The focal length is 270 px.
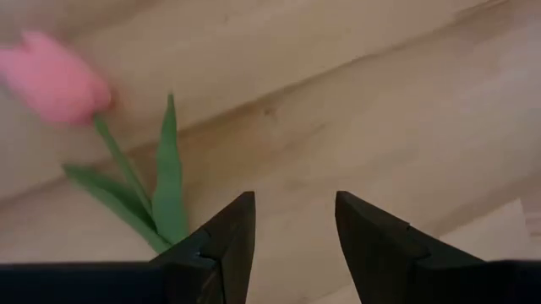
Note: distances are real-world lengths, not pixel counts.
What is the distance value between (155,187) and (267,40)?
0.114 meters

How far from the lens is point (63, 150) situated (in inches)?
6.21

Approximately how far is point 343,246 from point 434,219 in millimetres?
143

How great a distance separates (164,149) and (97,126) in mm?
38

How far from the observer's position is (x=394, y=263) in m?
0.064

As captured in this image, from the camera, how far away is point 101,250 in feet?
0.542

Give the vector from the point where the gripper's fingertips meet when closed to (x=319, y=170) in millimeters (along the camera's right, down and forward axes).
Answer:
(22, -9, 74)

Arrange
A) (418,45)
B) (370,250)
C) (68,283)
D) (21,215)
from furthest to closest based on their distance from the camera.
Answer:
(418,45)
(21,215)
(370,250)
(68,283)

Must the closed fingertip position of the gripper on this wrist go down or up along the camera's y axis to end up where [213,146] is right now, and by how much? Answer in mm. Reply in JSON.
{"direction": "up", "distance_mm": 24}

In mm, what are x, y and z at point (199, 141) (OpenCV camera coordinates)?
(-45, -8, 170)

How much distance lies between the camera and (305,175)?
0.183 m

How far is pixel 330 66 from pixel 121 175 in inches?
5.80

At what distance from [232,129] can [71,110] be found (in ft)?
0.278

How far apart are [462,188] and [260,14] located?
0.625 feet

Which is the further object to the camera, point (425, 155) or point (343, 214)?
point (425, 155)

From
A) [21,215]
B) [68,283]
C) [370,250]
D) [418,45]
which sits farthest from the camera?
[418,45]

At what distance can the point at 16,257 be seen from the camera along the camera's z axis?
15.7cm

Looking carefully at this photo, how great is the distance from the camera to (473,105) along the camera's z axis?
20.0 centimetres

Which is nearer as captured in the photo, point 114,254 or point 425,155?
point 114,254

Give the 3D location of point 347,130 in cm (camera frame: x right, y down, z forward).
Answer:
(5.1, -1.6, 18.4)

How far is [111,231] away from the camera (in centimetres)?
16.5

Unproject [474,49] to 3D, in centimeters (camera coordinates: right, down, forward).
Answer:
(14.7, -7.6, 19.7)

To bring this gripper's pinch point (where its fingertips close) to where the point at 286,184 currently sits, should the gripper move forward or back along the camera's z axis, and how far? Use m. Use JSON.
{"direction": "forward", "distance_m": 0.072}

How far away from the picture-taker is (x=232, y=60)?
0.169 metres

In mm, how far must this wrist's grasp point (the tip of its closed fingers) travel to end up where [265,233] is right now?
81

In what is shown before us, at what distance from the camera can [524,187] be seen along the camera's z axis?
0.699ft

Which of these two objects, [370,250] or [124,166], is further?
[124,166]
